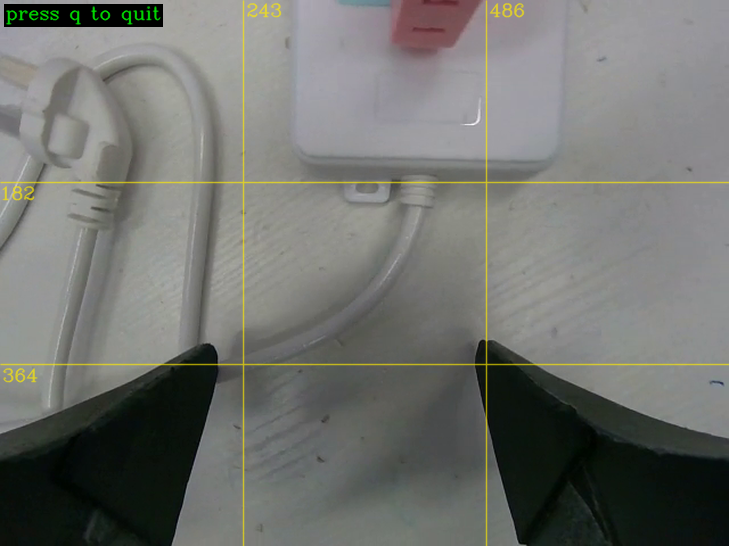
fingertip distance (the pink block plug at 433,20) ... 0.10 metres.
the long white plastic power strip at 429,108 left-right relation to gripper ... Right.
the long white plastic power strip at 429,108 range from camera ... 0.13 metres.
